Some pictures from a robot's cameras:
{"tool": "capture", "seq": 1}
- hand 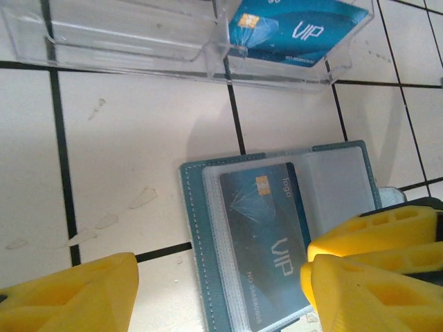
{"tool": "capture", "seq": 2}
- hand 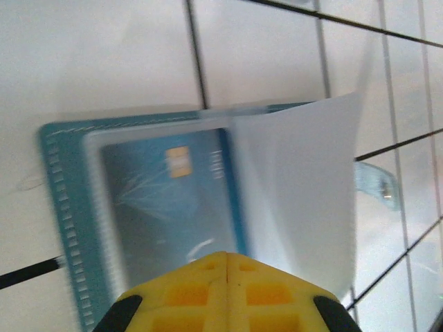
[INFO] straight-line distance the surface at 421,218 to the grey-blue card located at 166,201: 0.285 metres
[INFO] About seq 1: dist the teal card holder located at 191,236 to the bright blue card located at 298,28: 0.140 metres
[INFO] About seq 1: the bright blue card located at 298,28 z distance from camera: 0.168 metres
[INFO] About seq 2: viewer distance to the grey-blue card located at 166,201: 0.102 metres
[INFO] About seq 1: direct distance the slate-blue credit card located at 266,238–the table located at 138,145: 0.089 metres
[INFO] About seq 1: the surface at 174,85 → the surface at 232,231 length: 0.091 metres
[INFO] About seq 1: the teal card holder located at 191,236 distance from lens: 0.145 metres
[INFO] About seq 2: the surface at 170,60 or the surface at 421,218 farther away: The surface at 421,218
